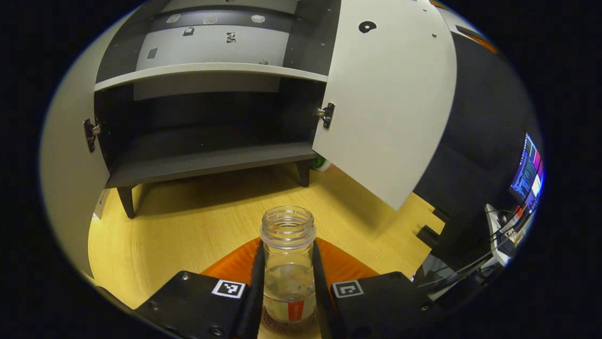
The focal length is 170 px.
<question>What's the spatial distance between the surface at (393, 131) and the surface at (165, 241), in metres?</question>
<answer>0.428 metres</answer>
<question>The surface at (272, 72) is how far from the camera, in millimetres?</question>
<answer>Maybe 232 millimetres.</answer>
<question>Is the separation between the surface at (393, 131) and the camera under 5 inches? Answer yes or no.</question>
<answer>No.</answer>
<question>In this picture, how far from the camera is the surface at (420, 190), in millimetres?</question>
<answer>It's roughly 768 millimetres from the lens.</answer>
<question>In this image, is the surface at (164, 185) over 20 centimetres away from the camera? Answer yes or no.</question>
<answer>Yes.</answer>
